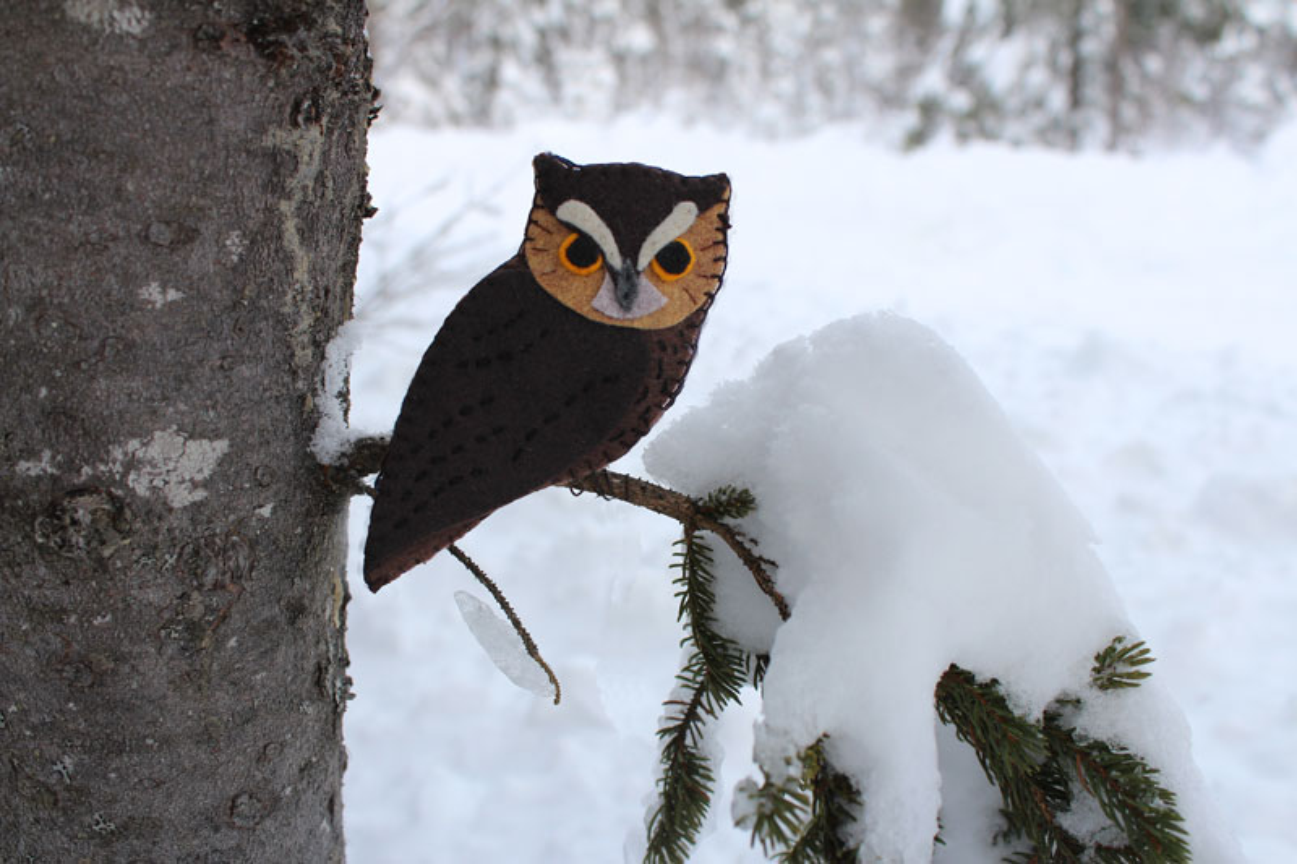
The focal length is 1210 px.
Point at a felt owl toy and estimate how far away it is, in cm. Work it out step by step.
Position in the image: (553, 352)
Opposite edges: (365, 579), (715, 174)
Size in the image = sqrt((715 - 365)^2 + (579 - 174)^2) = 535 px
True size: about 14.0 cm
Depth = focal length * true size / size in the image = 1210 * 14.0 / 535 = 31.7 cm
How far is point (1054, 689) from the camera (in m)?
0.30
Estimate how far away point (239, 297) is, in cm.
28.7
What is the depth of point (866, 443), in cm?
31.1
